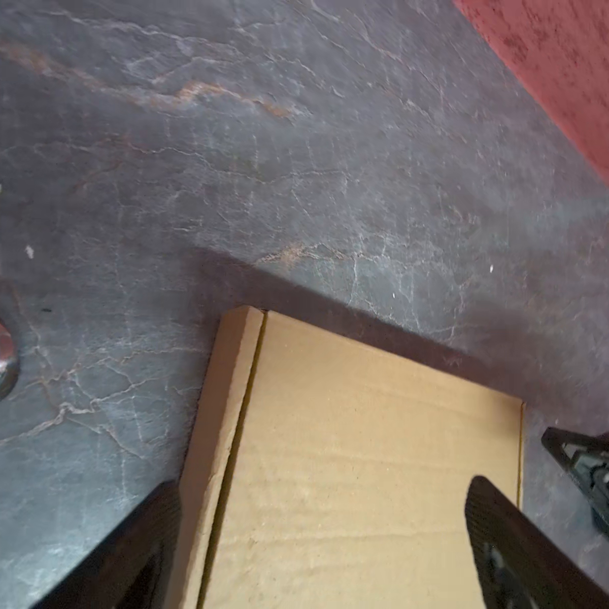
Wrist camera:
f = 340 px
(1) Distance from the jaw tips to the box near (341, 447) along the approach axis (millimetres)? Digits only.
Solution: 77
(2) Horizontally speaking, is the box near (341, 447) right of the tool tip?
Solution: yes
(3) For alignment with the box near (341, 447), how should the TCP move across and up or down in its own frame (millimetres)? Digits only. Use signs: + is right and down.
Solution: [11, 69]
